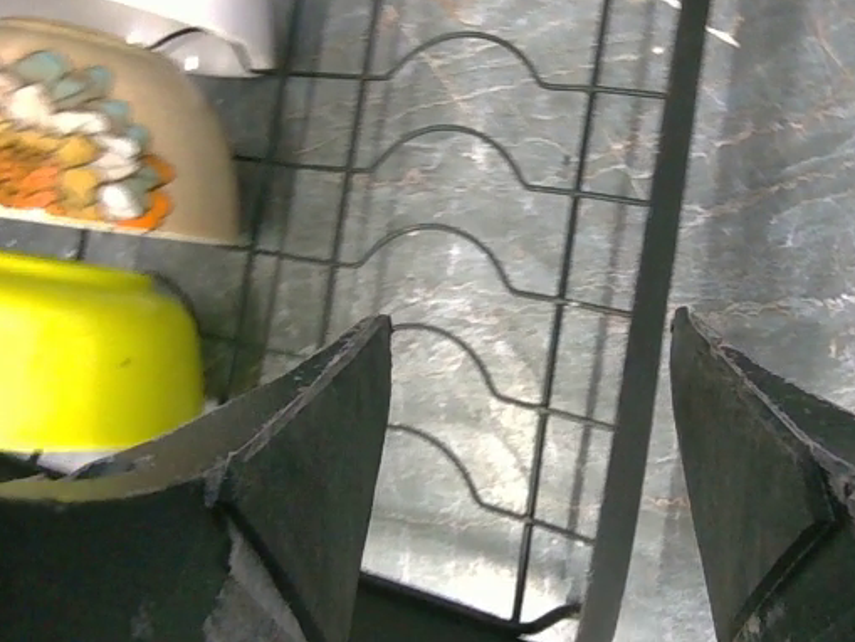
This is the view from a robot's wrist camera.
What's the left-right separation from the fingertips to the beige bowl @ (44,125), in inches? Left 5.5in.
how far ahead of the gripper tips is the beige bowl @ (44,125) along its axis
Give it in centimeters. 7.8cm.
